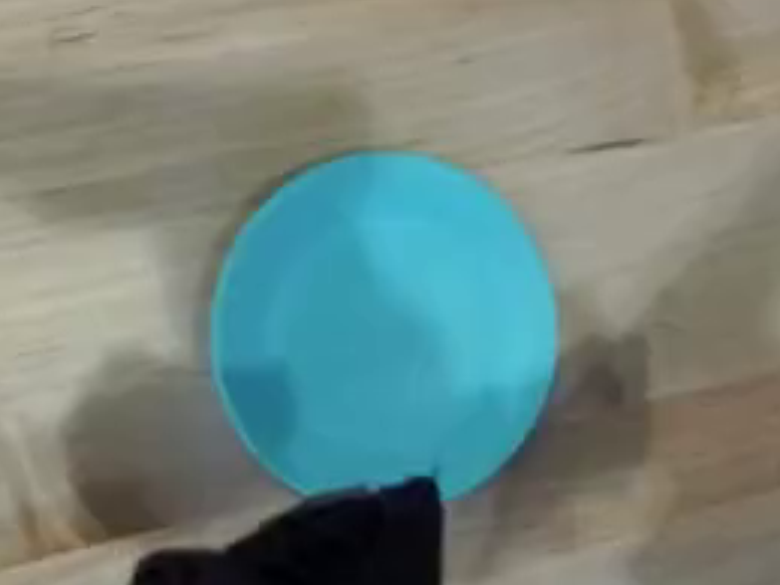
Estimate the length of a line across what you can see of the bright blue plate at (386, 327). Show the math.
Actual span ≈ 11.5 cm
Edge pixels: (209, 325), (558, 325)
Apparent span = 558 − 209 = 349 px
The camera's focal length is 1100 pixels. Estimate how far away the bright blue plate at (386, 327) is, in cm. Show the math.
Depth = focal length × actual span ÷ apparent span = 1100 × 11.5 ÷ 349 = 36.2 cm
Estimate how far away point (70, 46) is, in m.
0.315
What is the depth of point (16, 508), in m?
0.326
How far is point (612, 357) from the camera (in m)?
0.386
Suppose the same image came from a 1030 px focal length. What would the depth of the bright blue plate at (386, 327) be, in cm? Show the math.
Depth = focal length × actual span ÷ apparent span = 1030 × 11.5 ÷ 349 = 33.9 cm
